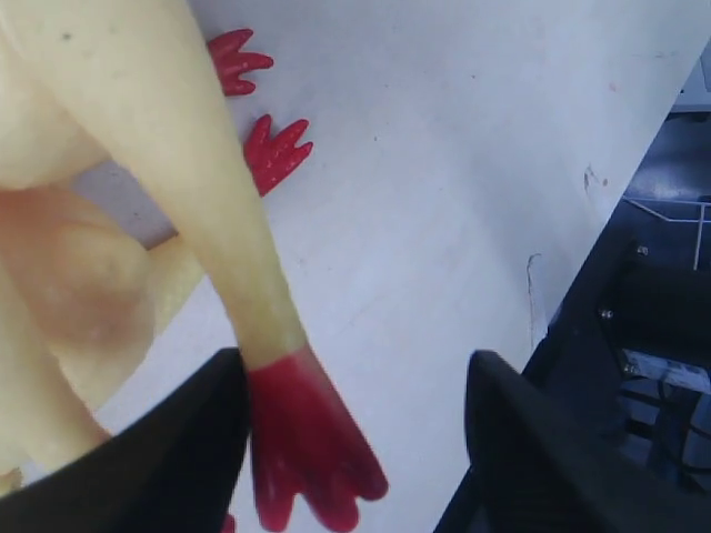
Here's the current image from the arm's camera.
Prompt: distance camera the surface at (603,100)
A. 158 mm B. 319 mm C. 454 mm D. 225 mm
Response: C

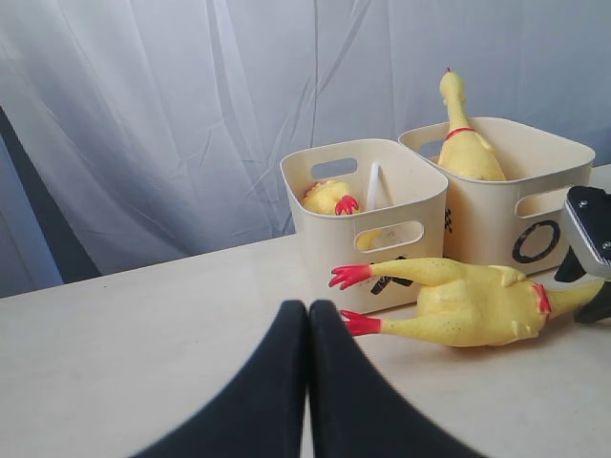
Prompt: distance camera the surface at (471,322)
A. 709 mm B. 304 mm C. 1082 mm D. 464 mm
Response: D

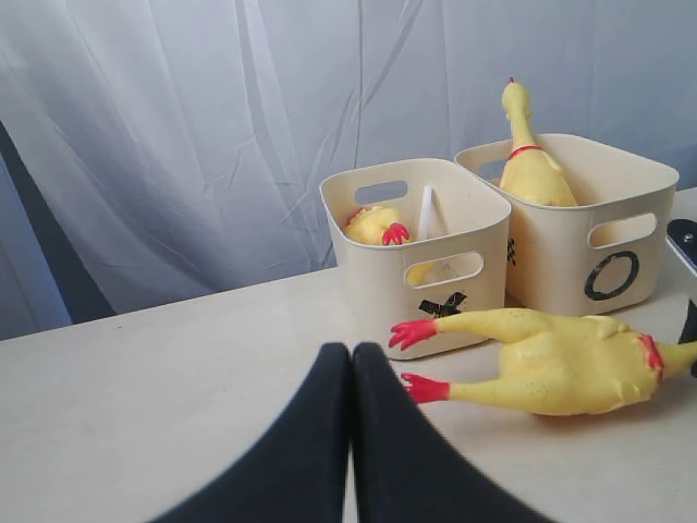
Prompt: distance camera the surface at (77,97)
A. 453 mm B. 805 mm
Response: B

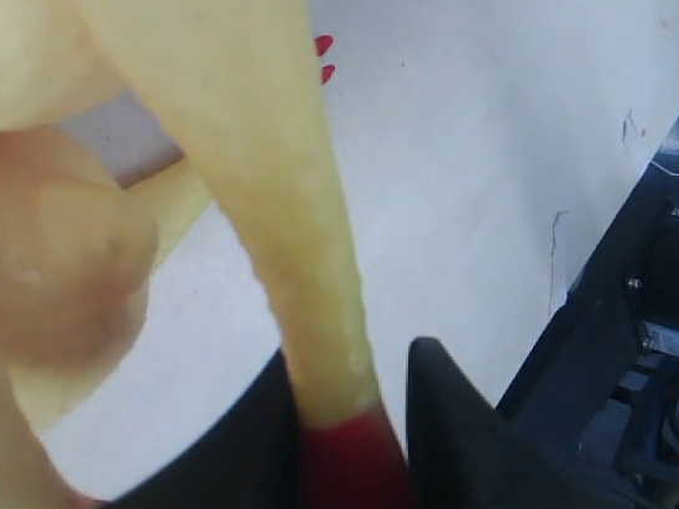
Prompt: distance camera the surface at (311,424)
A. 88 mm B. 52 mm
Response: A

